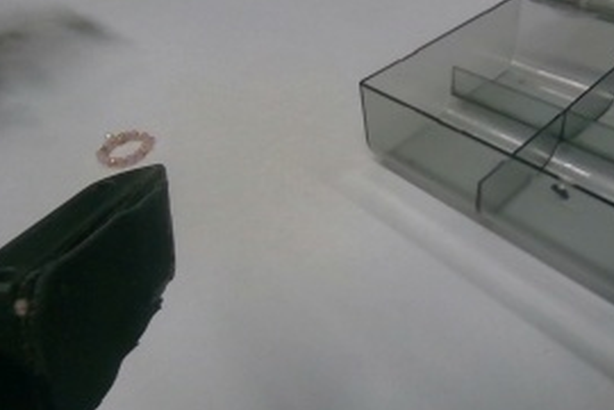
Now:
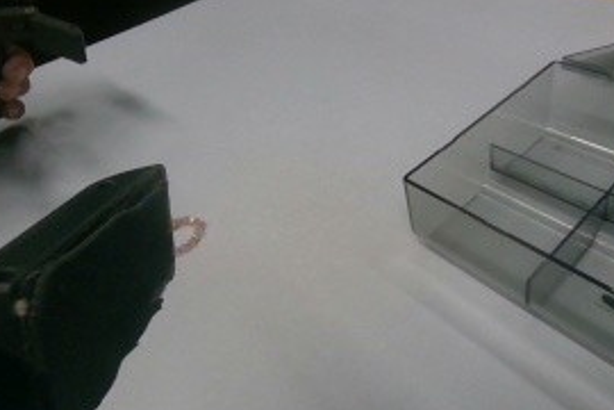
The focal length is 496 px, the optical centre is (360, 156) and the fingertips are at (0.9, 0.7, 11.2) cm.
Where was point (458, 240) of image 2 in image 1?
[414, 157]
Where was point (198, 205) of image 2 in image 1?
[149, 121]
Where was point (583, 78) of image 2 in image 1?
[550, 9]
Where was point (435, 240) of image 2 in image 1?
[391, 156]
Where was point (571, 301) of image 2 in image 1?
[522, 211]
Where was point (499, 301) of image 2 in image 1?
[449, 212]
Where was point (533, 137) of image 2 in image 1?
[498, 70]
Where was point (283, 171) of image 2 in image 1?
[240, 94]
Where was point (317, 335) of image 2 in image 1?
[262, 242]
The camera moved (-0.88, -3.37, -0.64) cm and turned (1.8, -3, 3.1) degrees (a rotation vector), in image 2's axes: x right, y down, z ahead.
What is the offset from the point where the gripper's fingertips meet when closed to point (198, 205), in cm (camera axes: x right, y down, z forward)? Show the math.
Match in image 1: (149, 121)
Lens distortion: small
Corrected for the turn = (149, 121) rotated by (-1.8, 3, -3.1) degrees = (178, 148)
Disparity in y = 148 - 205 = -57 px
Pixels from centre = 148 - 156 = -8 px
Depth = (focal length * move down - pixels from centre * move ahead) / disparity = (496 * (-3.37) - (-8) * (-0.64)) / (-57) = (-1671.52 - 5.12) / (-57) = -1676.64 / (-57) = 29.4 cm
Right of the camera = (x - centre x) * depth / focal length = (198 - 360) * 29.4 / 496 = -9.6 cm
Down from the camera = (y - centre y) * depth / focal length = (205 - 156) * 29.4 / 496 = 2.9 cm
From the fingertips = (right, down, depth) - fingertips = (-9.6, 2.9, 29.4) - (0.9, 0.7, 11.2) = (-10.5, 2.2, 18.2) cm
Between the fingers? no
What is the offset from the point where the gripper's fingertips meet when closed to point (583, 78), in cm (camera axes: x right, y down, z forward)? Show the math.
Match in image 1: (550, 9)
Lens distortion: small
Corrected for the turn = (550, 9) rotated by (-1.8, 3, -3.1) degrees = (570, 12)
Disparity in y = 12 - 78 = -66 px
Pixels from centre = 12 - 156 = -144 px
Depth = (focal length * move down - pixels from centre * move ahead) / disparity = (496 * (-3.37) - (-144) * (-0.64)) / (-66) = (-1671.52 - 92.16) / (-66) = -1763.68 / (-66) = 26.7 cm
Right of the camera = (x - centre x) * depth / focal length = (583 - 360) * 26.7 / 496 = 12.0 cm
Down from the camera = (y - centre y) * depth / focal length = (78 - 156) * 26.7 / 496 = -4.2 cm
From the fingertips = (right, down, depth) - fingertips = (12.0, -4.2, 26.7) - (0.9, 0.7, 11.2) = (11.1, -4.9, 15.5) cm
Between the fingers? no
